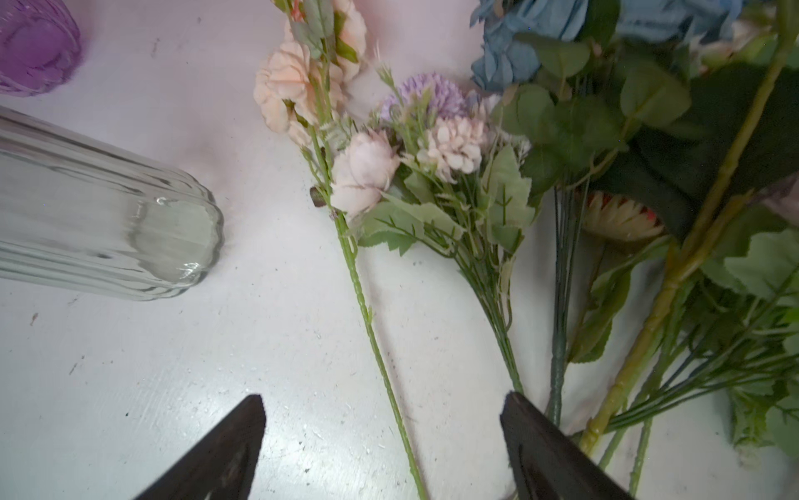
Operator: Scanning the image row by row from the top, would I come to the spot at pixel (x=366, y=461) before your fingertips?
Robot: No
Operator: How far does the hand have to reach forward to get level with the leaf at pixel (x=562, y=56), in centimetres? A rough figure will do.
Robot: 17 cm
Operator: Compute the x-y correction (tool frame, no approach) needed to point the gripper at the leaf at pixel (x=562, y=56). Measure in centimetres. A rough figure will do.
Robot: Right by 12 cm, then up by 11 cm
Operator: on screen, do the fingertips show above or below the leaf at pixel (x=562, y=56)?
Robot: Below
